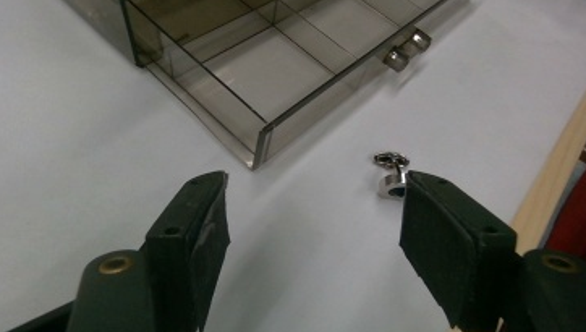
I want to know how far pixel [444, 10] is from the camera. I'd say 22.2 cm.
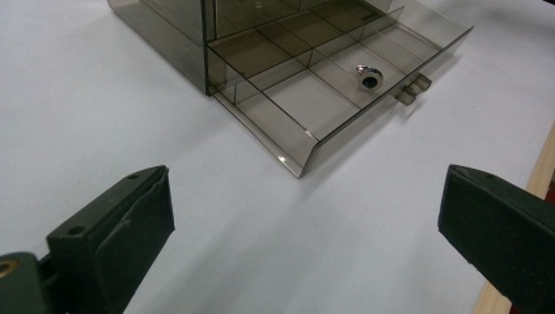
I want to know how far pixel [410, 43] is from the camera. I'd say 27.8 cm.
